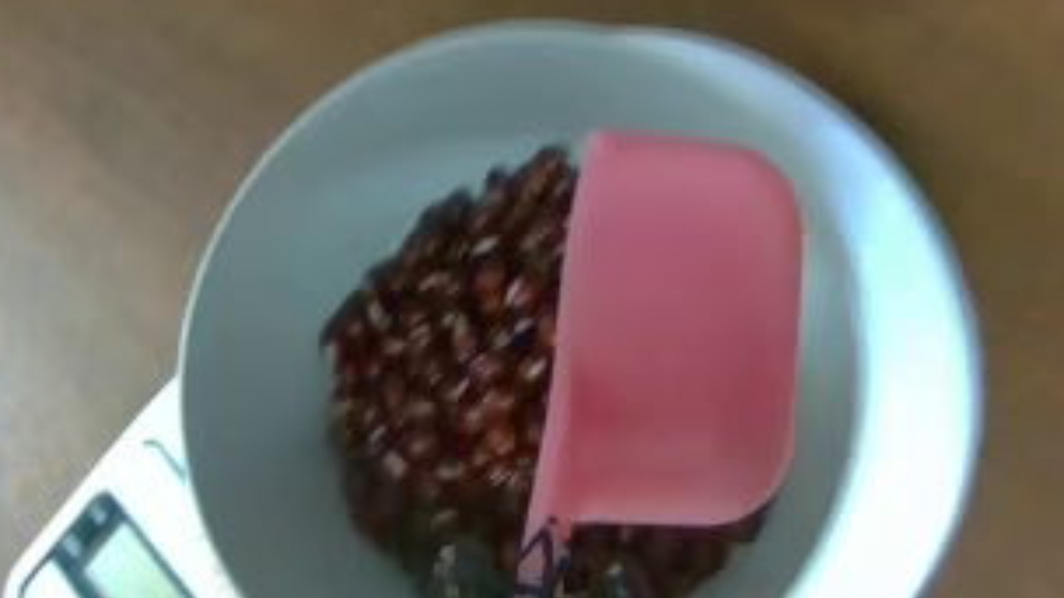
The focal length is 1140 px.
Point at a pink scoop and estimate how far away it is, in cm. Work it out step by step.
Position in the image: (666, 442)
Edges: (654, 523), (708, 142)
Span in pixels = √((708 − 654)² + (523 − 142)²) = 385 px
True span ≈ 3.7 cm
Distance from the camera = focal length × true span ÷ span in pixels = 1140 × 3.7 ÷ 385 = 11.0 cm
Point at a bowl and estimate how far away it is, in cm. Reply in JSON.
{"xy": [505, 89], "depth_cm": 22.1}
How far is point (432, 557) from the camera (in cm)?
22.2
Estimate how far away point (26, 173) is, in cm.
32.8
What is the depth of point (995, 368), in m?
0.254
